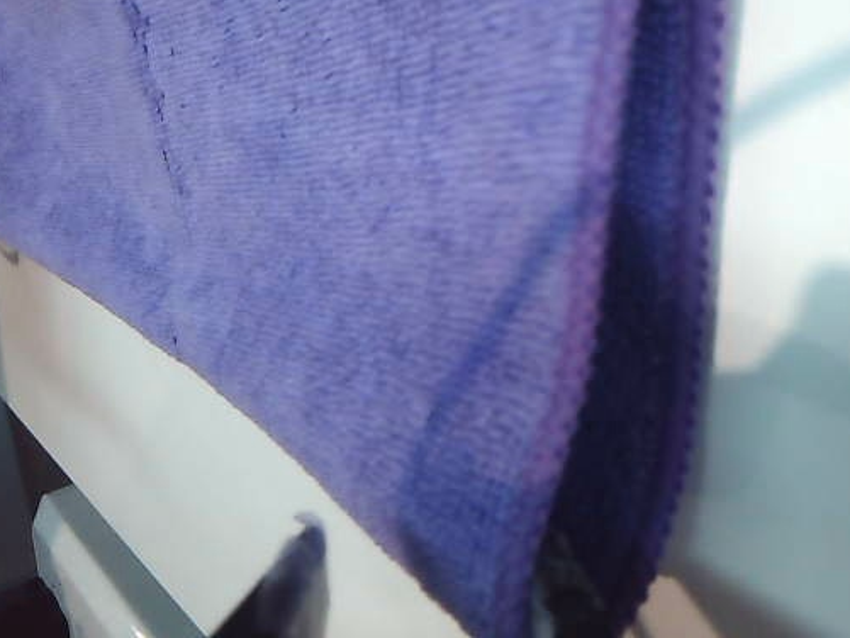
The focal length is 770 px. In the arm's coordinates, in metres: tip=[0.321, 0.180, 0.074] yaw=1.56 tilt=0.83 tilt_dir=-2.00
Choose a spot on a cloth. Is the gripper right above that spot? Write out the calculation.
Cloth: pixel (346, 102)
Where the gripper would land: (545, 468)
Offset right in the picture ≈ -0.057 m
Offset up in the picture ≈ 0.047 m
Picture right, in the arm's axes = (cos(yaw), sin(yaw)) = (cos(1.56), sin(1.56)) = (0.011, 1.000)
Picture up, in the arm's axes = (-sin(yaw), cos(yaw)) = (-1.000, 0.011)
Move = offset right × picture right + offset up × picture up = -0.057 × (0.011, 1.000) + 0.047 × (-1.000, 0.011) = (-0.048, -0.056) m
New position = tip + move = (0.321, 0.180) + (-0.048, -0.056) = (0.273, 0.124) m
Distance to move = √((-0.048)² + (-0.056)²) = 0.074 m
Lined up (within 0.02 m)? 0.074 ≥ 0.02, so no
